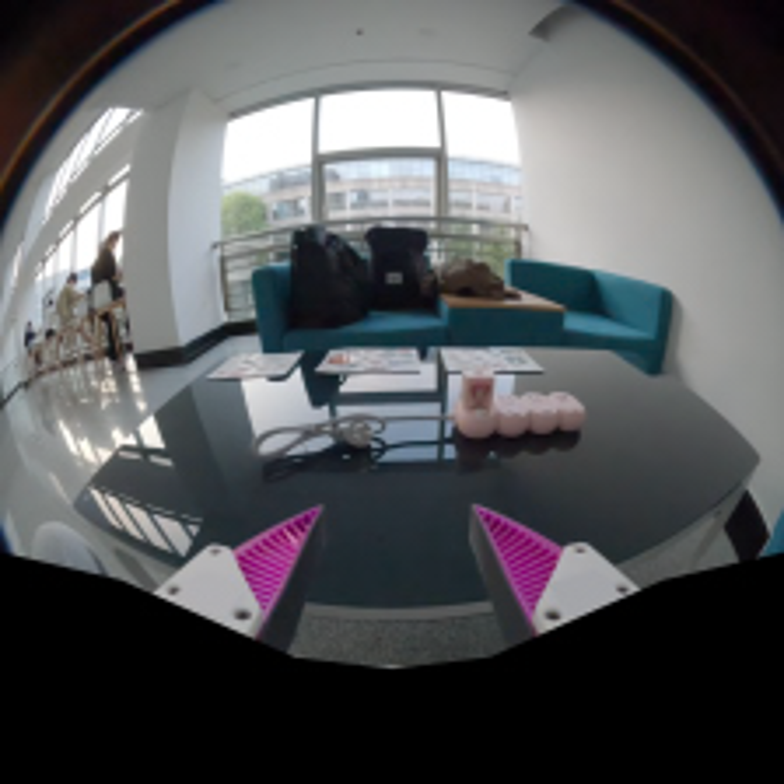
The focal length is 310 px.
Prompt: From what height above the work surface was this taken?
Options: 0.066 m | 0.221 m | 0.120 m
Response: 0.221 m

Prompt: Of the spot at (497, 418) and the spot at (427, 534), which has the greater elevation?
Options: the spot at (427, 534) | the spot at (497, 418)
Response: the spot at (497, 418)

